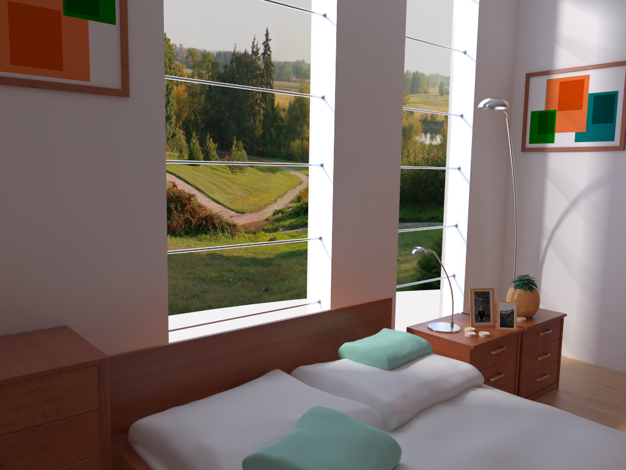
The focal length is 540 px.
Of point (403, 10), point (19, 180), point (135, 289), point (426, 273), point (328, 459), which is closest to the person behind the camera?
point (328, 459)

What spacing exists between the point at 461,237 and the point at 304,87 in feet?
7.15

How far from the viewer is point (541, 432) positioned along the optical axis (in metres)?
1.88

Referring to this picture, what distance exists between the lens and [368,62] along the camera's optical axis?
2783 millimetres

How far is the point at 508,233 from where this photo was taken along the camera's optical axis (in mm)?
3802

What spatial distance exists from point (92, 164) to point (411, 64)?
402cm

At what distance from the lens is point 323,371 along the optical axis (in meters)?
2.16

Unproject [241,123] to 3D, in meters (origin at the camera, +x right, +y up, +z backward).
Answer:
(-0.61, 0.95, -4.67)

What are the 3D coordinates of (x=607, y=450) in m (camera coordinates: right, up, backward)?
(0.94, -0.69, -1.74)

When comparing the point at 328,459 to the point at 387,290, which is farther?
the point at 387,290

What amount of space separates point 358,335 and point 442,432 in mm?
793

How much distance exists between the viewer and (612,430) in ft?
6.17

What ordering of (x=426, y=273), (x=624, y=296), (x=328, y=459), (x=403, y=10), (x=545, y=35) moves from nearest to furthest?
(x=328, y=459), (x=403, y=10), (x=624, y=296), (x=545, y=35), (x=426, y=273)

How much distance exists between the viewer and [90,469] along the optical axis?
1.63 m

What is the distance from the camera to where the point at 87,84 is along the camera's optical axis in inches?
74.7

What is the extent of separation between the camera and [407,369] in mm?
2186

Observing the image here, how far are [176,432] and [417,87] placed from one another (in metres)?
4.44

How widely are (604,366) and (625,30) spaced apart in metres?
2.02

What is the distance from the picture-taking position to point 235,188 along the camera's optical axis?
4701 mm

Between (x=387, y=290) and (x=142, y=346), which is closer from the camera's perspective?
(x=142, y=346)

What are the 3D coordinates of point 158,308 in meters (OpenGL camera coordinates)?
(-0.62, -0.29, -2.16)

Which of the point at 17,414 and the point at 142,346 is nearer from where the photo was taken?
the point at 17,414

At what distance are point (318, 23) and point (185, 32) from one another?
1987mm
